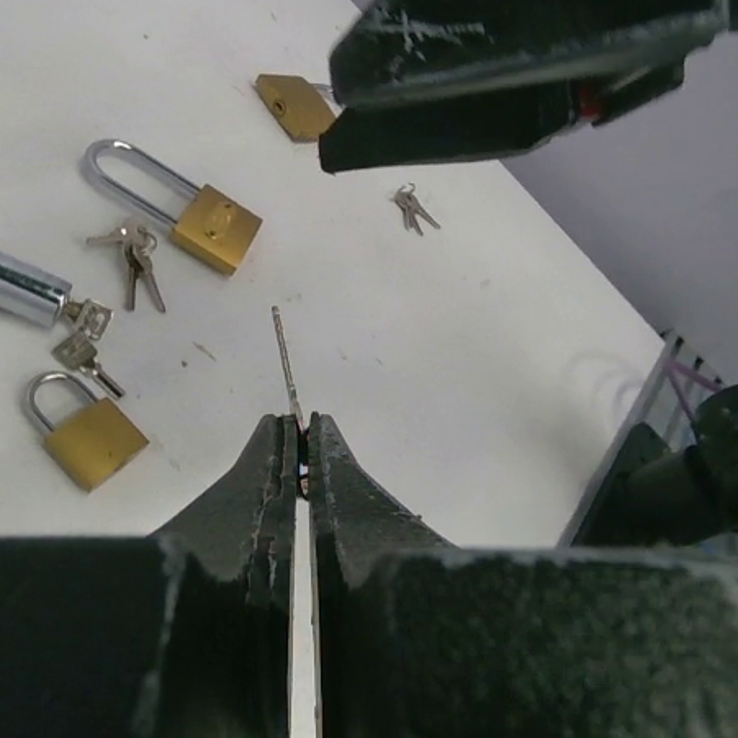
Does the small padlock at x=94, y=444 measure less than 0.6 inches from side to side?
No.
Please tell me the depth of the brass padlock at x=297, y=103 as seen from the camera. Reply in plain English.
Around 20.8 inches.
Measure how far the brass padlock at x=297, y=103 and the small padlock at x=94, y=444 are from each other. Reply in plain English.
roughly 13.9 inches
